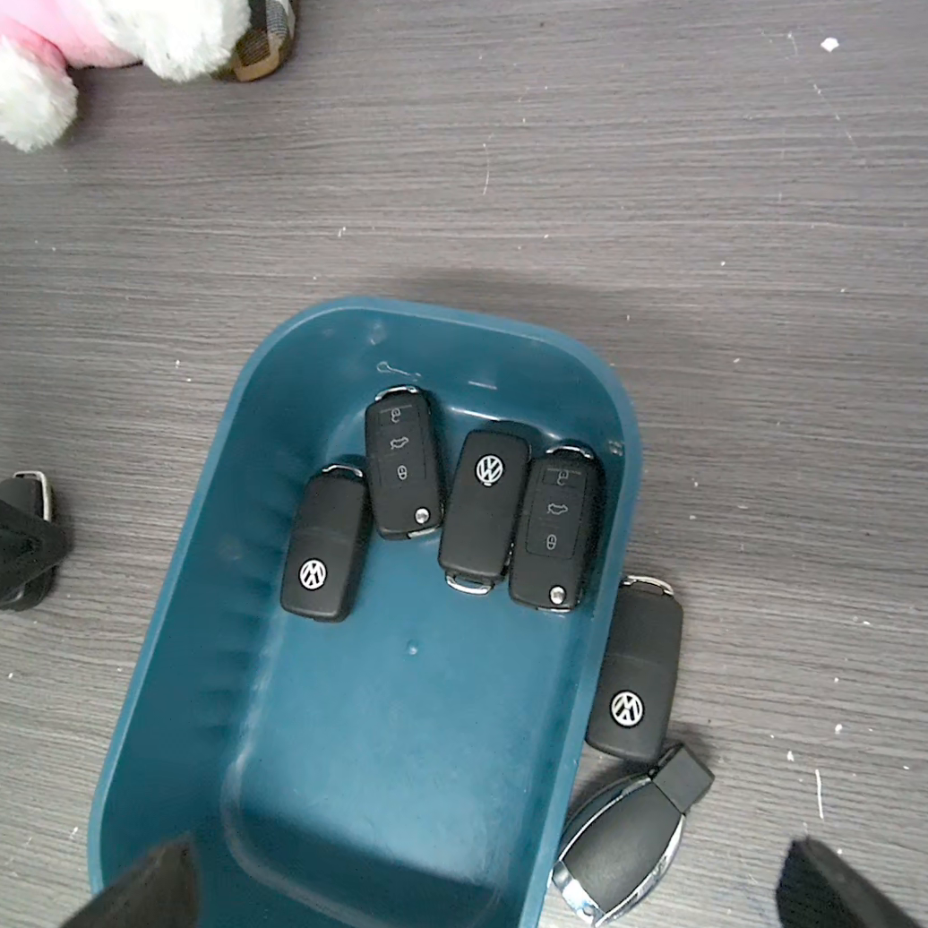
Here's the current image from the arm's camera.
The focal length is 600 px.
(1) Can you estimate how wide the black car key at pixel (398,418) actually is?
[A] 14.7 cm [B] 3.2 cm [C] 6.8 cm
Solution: B
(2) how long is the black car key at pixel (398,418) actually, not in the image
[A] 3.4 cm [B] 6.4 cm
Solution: B
